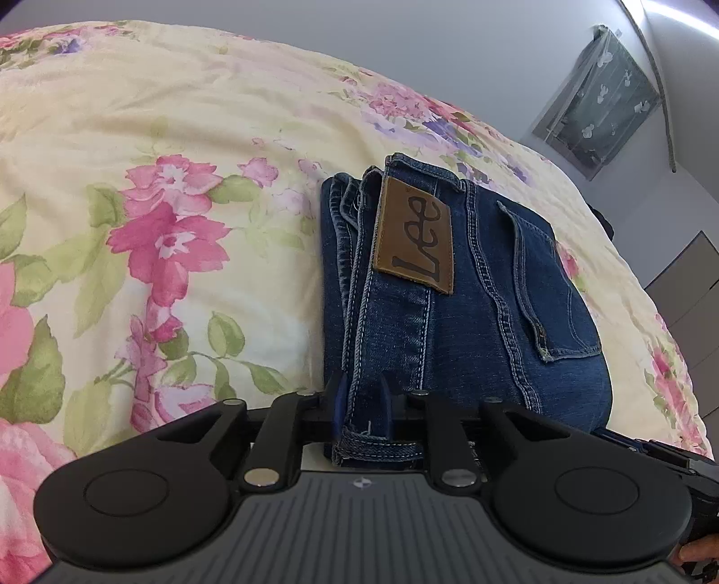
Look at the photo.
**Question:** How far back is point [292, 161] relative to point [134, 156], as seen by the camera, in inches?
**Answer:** 2.8 inches

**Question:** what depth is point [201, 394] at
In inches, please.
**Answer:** 5.0 inches

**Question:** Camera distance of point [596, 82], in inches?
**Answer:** 57.4 inches

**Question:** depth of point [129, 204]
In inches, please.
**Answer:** 6.0 inches

